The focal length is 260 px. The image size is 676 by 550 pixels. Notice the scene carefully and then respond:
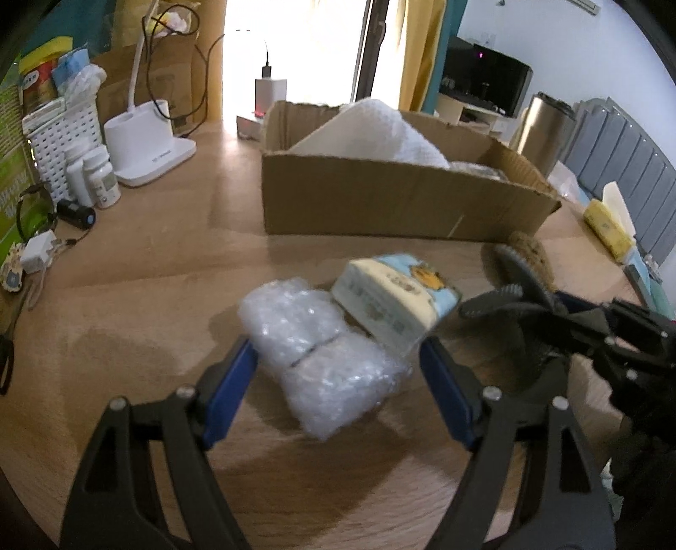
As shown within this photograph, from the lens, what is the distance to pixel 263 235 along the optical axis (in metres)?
0.18

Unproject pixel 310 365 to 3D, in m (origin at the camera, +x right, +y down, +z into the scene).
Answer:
(-0.010, 0.034, 0.093)

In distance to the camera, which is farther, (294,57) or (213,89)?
(294,57)

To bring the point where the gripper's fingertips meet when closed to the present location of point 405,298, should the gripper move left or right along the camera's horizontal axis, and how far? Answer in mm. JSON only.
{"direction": "right", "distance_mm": 28}

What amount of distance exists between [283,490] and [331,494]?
0.070 feet

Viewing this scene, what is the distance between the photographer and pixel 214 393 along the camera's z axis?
7.0 cm

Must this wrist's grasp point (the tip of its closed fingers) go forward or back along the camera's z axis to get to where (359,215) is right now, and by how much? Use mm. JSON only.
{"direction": "forward", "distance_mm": 41}

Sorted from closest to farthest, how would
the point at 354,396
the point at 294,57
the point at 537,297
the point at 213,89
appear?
1. the point at 354,396
2. the point at 537,297
3. the point at 213,89
4. the point at 294,57

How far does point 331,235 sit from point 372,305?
0.300 feet

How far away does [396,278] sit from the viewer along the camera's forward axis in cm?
11.2

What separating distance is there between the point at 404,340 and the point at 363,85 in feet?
4.27

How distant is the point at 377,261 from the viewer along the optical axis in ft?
0.39

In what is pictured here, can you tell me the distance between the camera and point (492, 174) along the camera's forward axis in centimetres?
21.6

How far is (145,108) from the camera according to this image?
7.65 inches

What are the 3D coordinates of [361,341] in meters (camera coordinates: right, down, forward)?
(0.010, 0.028, 0.103)

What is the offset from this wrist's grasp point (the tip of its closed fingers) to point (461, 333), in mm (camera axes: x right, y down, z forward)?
(79, 3, 16)

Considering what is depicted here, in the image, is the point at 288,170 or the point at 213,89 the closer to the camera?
the point at 288,170

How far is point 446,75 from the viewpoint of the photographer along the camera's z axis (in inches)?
46.28

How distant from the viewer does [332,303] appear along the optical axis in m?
0.12

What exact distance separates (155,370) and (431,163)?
0.22 meters

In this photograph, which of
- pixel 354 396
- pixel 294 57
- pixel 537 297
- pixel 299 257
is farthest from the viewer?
pixel 294 57

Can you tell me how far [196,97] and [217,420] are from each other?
0.46 meters

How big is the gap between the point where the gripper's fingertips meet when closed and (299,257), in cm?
6.6

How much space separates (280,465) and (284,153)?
154 mm

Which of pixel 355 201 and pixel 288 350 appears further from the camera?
pixel 355 201

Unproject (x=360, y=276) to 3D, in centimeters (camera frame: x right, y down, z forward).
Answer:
(1.1, 0.1, 11.1)

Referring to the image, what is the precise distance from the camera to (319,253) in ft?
0.58
